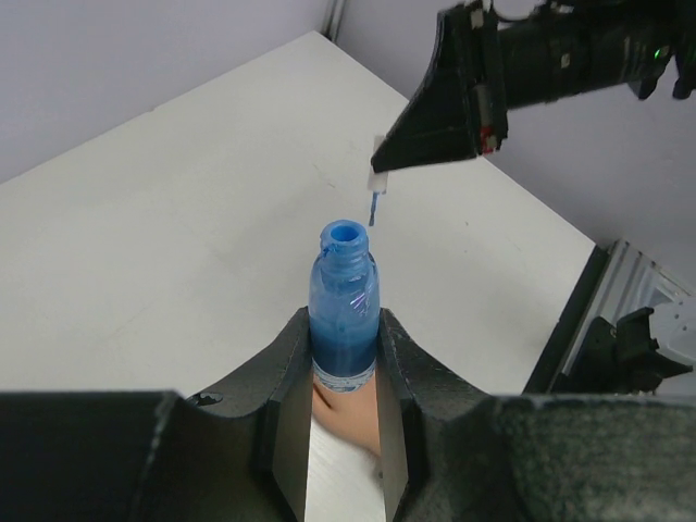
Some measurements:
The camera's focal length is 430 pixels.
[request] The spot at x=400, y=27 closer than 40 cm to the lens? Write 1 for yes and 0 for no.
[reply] 0
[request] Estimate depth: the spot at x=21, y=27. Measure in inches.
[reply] 17.5 in
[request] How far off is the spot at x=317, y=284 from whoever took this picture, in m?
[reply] 0.111 m
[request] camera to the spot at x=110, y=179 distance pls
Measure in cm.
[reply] 58.0 cm
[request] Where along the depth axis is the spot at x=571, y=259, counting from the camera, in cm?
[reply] 75.0 cm
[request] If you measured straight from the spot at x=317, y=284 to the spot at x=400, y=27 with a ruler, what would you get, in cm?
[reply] 85.3 cm
